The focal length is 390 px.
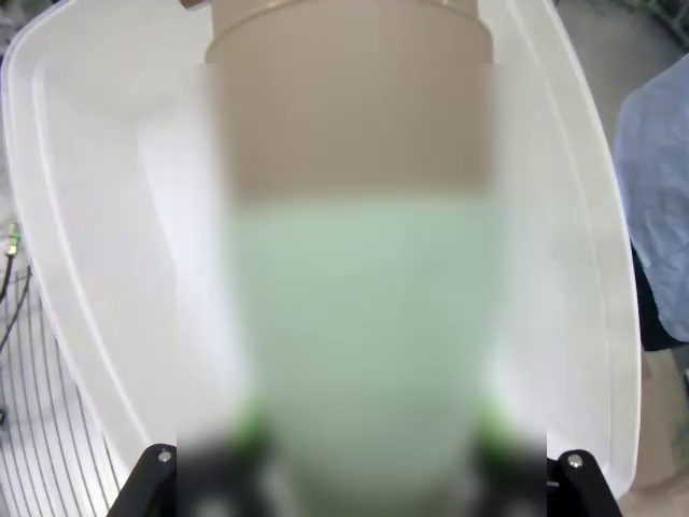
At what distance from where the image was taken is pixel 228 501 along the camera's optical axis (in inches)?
2.94

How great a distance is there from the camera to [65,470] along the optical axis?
16.71 inches

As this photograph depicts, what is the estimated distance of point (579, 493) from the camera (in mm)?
69

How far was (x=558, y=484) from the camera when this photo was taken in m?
0.079

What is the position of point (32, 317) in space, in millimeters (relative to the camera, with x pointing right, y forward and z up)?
(-527, 497, -77)

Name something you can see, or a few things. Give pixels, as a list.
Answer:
- basket [98, 217]
- mint cup [362, 324]

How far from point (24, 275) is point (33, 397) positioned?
0.710 feet

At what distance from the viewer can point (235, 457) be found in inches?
3.49

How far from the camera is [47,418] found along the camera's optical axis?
448 mm

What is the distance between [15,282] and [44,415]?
24.3 cm

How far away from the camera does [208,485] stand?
0.257 ft

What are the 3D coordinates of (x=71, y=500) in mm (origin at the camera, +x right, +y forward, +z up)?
(-421, 409, -352)

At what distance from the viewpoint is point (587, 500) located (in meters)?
0.067
